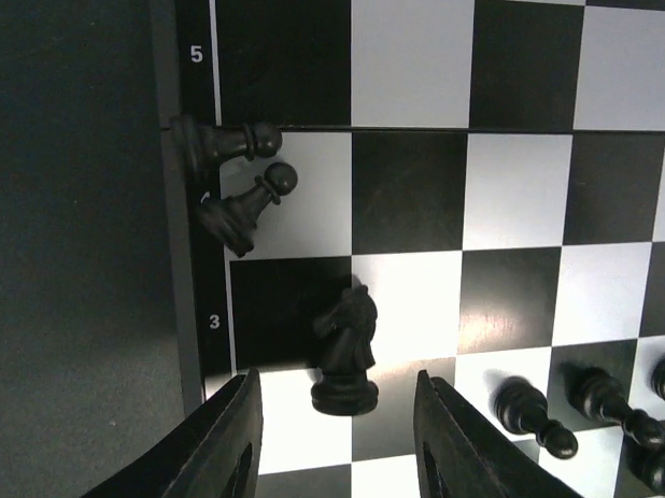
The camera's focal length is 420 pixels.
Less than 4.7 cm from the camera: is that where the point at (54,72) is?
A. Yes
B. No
B. No
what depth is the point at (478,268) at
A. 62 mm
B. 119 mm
B. 119 mm
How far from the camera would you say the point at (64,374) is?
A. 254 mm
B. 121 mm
B. 121 mm
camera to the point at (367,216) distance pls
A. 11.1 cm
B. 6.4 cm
A. 11.1 cm
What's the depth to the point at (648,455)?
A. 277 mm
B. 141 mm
B. 141 mm
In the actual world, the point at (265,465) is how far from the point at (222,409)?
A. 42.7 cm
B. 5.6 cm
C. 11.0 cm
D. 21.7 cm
B. 5.6 cm
